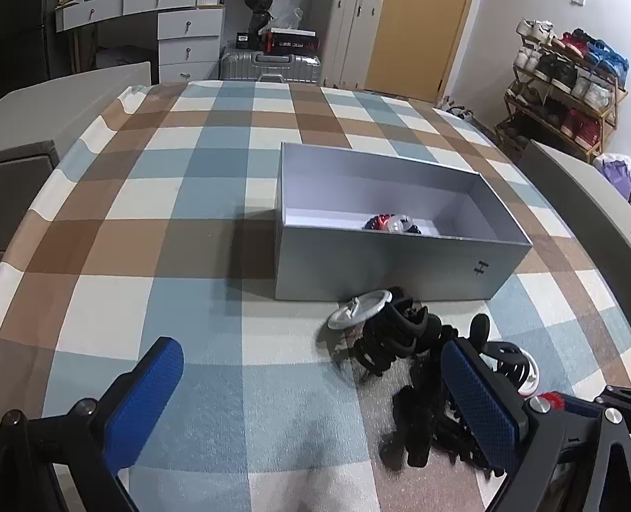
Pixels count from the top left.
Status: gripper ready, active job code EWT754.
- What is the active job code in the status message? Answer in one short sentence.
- The active job code is EWT754.
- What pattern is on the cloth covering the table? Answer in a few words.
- A checked plaid pattern
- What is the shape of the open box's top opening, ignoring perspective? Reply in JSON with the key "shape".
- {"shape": "rectangle"}
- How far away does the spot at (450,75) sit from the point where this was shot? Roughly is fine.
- The camera is 204 centimetres from the spot at (450,75).
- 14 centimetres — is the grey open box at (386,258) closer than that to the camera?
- nope
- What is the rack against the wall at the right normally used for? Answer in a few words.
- Storing shoes
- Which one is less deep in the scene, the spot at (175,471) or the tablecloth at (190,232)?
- The spot at (175,471), it seems.
